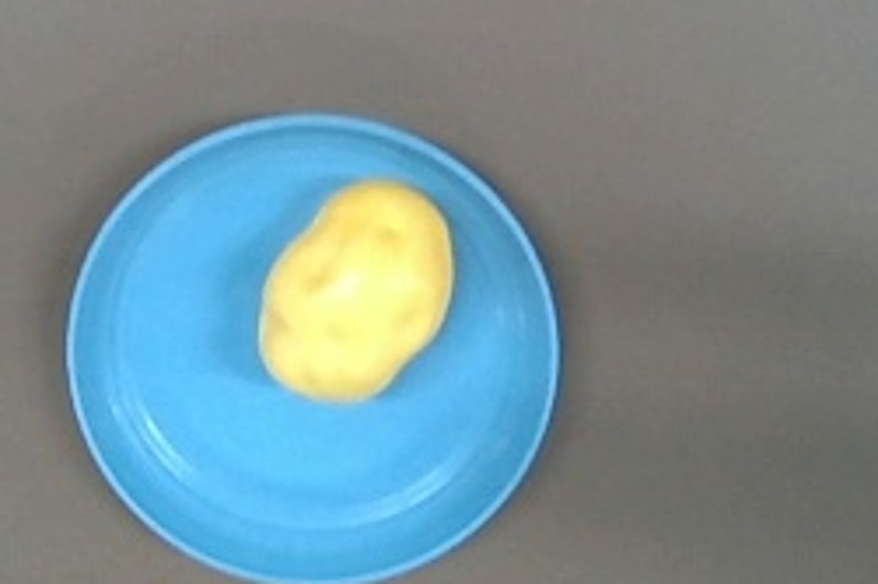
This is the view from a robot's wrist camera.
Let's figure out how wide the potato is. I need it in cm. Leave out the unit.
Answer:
6.5
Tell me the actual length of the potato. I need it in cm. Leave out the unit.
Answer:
9.2
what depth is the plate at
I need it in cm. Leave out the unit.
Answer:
57.0
